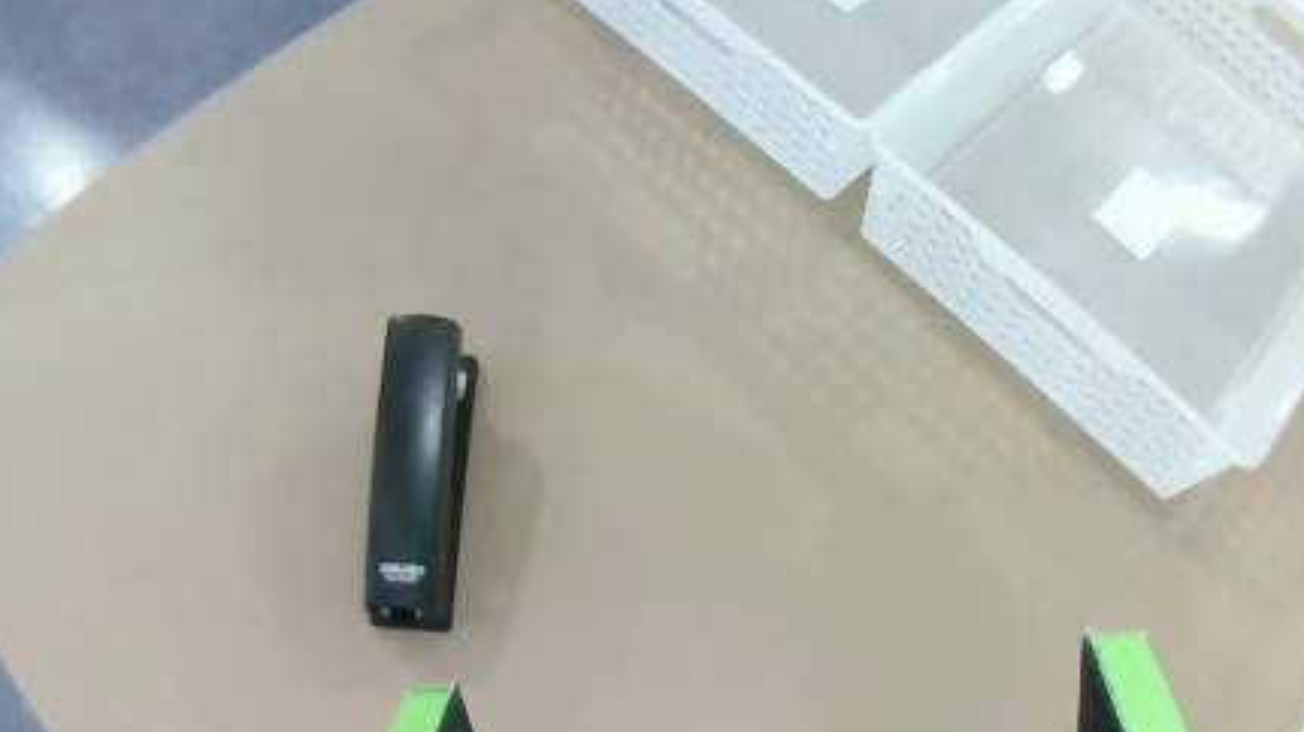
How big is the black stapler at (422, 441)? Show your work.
Physical size: about 11.8 cm
Endpoints: (403, 628), (435, 318)
Size in the image = sqrt((435 - 403)^2 + (628 - 318)^2) = 312 px
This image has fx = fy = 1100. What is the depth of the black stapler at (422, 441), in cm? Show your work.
Depth = focal length * physical size / size in the image = 1100 * 11.8 / 312 = 41.6 cm
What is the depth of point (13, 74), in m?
1.625
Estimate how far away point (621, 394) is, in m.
0.472
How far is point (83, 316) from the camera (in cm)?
46.0
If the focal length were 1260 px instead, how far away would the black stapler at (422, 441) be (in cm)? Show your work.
Depth = focal length * physical size / size in the image = 1260 * 11.8 / 312 = 47.7 cm
